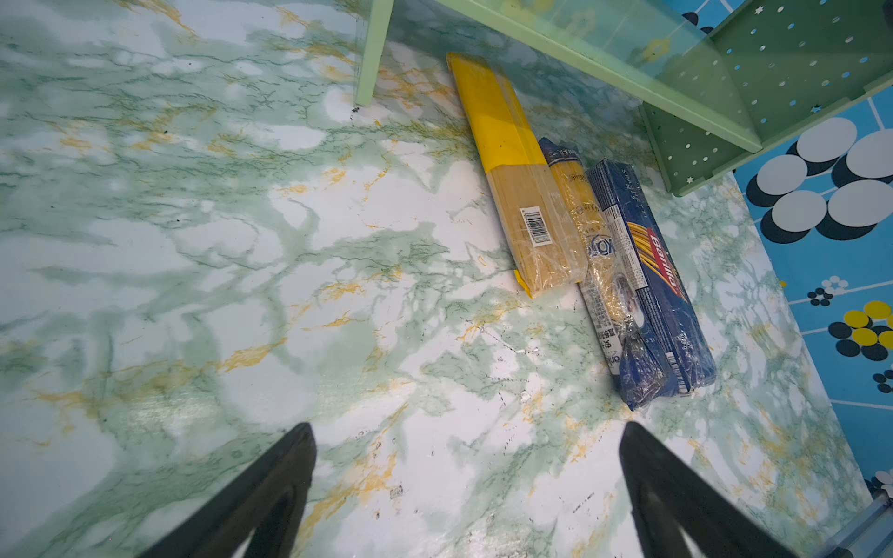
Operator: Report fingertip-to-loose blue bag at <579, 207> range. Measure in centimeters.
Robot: 29.8 cm.
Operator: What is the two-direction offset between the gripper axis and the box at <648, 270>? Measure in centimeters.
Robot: Right by 21.2 cm; down by 8.5 cm.
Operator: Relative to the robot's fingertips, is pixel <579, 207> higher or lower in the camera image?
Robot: Higher.
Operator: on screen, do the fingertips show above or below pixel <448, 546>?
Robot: Above.
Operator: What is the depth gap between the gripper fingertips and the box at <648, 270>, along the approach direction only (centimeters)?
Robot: 25.3 cm.
